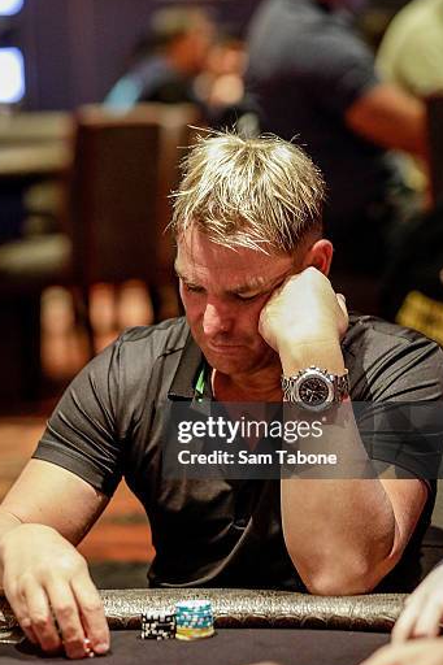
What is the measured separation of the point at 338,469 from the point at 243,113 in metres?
2.16

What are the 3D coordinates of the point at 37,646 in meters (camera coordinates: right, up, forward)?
(-0.18, -0.31, 1.40)

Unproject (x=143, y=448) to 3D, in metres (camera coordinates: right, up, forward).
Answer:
(-0.10, -0.15, 1.80)

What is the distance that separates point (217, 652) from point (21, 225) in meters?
4.82

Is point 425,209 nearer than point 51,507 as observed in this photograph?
No

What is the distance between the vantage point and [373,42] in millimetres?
6333

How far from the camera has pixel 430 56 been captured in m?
4.47

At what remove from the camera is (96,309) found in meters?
7.76

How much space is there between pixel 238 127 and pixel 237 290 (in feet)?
1.13

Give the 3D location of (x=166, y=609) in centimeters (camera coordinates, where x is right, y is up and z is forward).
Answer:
(-5, -27, 141)

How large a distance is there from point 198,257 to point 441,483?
45 centimetres

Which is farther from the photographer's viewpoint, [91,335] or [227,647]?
[91,335]

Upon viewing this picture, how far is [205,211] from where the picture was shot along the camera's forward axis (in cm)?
166

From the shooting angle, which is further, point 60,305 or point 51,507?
point 60,305

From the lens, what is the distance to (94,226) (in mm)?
5537

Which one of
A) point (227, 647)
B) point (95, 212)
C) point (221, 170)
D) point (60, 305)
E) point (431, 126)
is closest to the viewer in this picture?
point (227, 647)

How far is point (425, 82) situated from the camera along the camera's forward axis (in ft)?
14.6

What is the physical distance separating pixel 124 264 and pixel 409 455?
4.00 meters

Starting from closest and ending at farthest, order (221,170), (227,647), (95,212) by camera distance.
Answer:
1. (227,647)
2. (221,170)
3. (95,212)

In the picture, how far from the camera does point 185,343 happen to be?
1860 millimetres

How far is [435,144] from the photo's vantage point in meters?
3.60

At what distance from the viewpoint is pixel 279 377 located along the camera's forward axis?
1.78m

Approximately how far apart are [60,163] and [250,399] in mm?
4065
